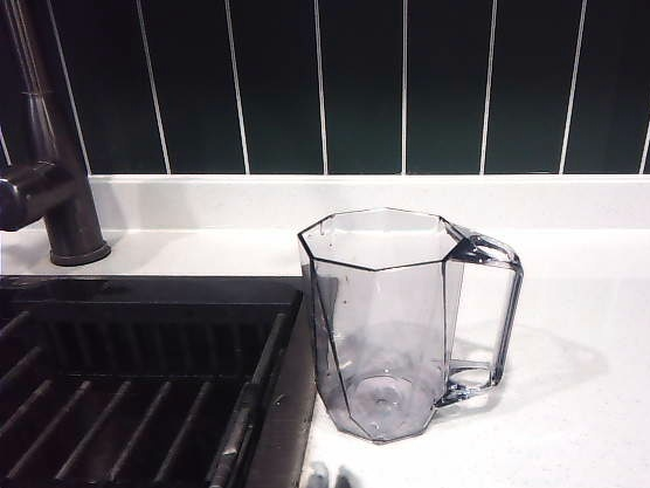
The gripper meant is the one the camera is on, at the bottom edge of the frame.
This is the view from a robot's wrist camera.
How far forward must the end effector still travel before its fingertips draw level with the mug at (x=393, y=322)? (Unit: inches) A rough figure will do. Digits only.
6
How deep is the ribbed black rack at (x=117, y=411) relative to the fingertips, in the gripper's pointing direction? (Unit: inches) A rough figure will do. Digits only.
8
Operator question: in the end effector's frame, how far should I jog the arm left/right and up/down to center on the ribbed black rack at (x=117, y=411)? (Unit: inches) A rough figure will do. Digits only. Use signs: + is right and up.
(-7, -8)
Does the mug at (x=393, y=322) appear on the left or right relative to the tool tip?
right
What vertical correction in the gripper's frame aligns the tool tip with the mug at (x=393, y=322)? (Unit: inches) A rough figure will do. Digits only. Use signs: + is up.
-3
